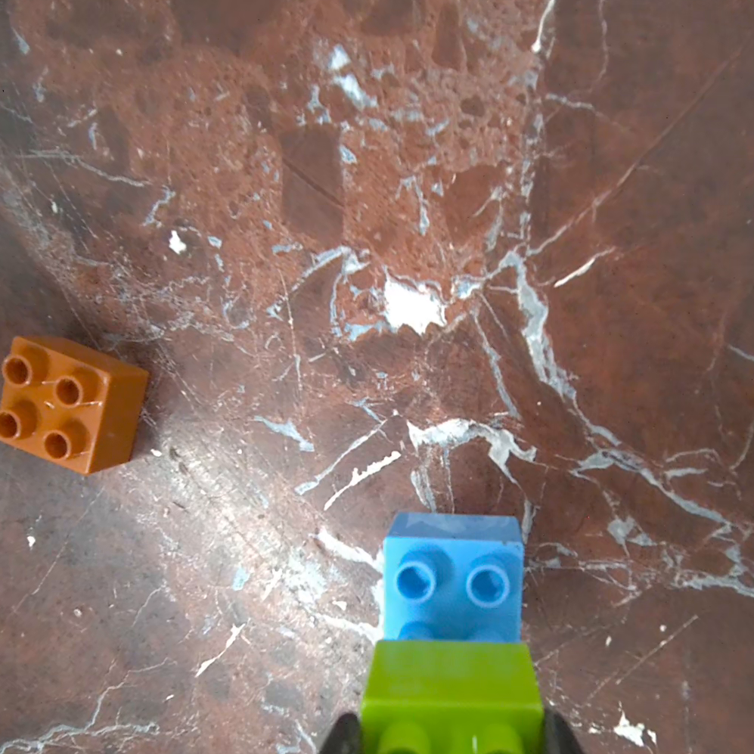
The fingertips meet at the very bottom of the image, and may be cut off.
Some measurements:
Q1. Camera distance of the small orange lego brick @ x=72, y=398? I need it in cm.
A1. Roughly 15.5 centimeters.

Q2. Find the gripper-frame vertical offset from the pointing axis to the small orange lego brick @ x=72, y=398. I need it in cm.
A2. In the gripper's frame, the vertical correction needed to align with the small orange lego brick @ x=72, y=398 is 3.1 centimeters up.

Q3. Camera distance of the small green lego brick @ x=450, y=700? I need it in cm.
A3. Roughly 8.8 centimeters.

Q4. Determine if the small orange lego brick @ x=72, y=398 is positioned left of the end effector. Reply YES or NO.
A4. YES

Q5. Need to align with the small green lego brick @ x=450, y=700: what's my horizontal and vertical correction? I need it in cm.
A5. Adjust 0.0 centimeters to the right and 1.2 centimeters up.

